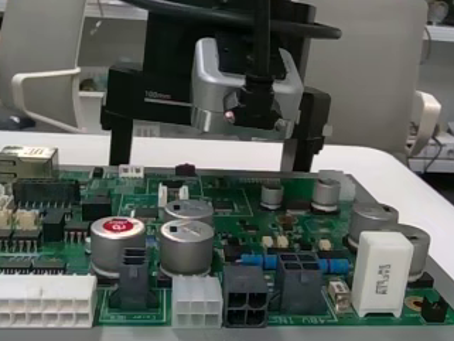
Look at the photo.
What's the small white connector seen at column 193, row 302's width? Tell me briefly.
It's about 14 millimeters across.

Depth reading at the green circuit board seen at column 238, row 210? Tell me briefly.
246 millimeters, roughly.

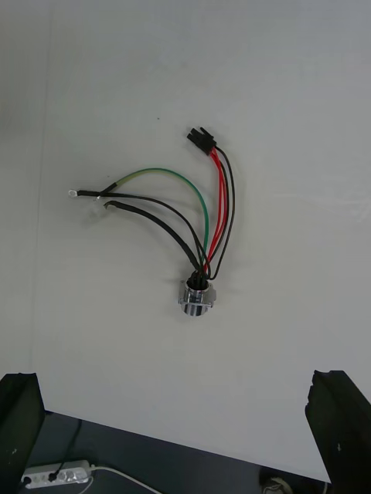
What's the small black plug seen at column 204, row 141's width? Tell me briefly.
It's about 16 millimeters across.

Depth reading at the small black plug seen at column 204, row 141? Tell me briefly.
268 millimeters, roughly.

